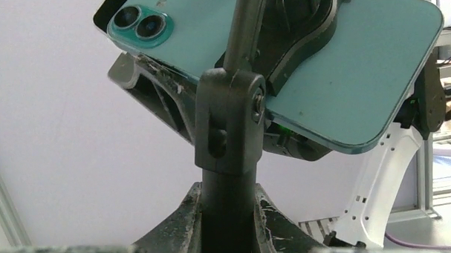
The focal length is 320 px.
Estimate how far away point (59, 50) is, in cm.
70.4
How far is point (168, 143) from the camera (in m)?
0.762
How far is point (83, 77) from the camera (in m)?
0.720
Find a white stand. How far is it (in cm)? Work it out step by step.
Location: (359, 225)
Endpoints: (357, 176), (397, 191)
Size in pixels = sqrt((397 - 357)^2 + (191 - 176)^2) = 43 px
Physical size ≈ 5.9 cm
Depth = focal length * physical size / size in pixels = 320 * 5.9 / 43 = 43.9 cm
